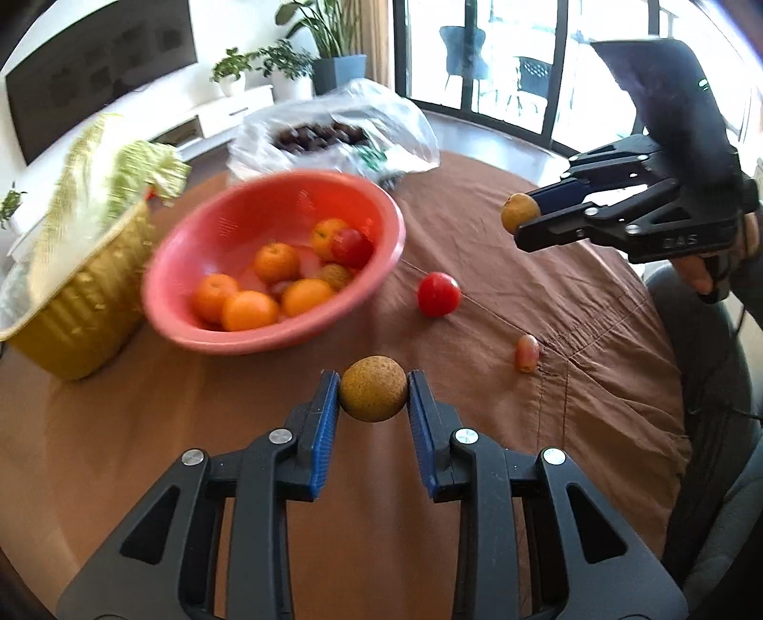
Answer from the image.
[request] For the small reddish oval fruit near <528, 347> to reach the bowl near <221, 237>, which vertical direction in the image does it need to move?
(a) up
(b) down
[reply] a
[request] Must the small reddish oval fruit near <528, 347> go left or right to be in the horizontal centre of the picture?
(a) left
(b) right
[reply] a
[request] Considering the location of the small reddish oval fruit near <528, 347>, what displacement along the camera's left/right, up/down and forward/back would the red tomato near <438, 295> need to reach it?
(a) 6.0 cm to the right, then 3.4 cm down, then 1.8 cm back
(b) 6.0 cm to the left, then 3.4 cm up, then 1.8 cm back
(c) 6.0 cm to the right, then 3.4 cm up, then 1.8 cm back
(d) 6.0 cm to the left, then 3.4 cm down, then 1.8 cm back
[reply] a
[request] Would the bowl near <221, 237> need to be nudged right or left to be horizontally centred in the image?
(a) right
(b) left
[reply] a
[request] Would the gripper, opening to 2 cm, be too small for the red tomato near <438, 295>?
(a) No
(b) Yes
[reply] b
